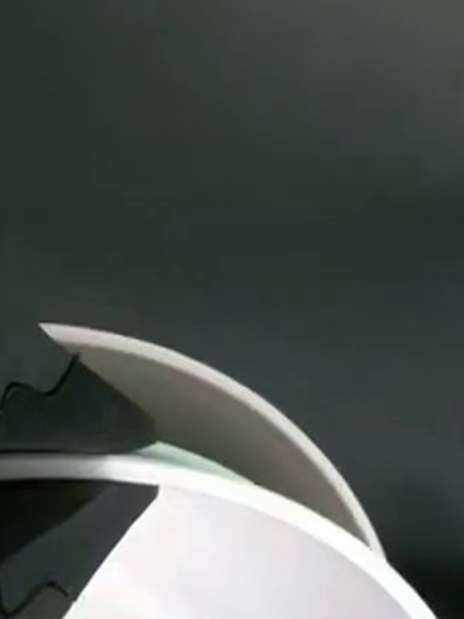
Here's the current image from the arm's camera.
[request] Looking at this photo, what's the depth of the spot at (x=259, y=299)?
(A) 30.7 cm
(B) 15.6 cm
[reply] A
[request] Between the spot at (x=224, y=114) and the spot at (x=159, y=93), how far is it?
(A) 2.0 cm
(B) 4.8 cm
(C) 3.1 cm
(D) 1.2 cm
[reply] C
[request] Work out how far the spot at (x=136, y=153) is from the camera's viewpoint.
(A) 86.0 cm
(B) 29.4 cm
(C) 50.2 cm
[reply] B
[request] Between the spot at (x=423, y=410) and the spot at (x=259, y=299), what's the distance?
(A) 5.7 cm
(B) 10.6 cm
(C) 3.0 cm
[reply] B
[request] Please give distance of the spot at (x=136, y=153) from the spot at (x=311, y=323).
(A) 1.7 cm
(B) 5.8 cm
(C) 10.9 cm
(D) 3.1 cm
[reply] C
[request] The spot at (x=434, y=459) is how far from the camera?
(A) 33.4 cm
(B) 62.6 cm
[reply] A
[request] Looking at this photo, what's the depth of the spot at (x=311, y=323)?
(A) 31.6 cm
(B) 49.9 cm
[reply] A
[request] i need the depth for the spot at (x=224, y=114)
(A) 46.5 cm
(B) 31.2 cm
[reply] B
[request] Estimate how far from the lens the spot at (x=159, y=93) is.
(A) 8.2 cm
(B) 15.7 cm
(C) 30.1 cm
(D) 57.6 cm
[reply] C
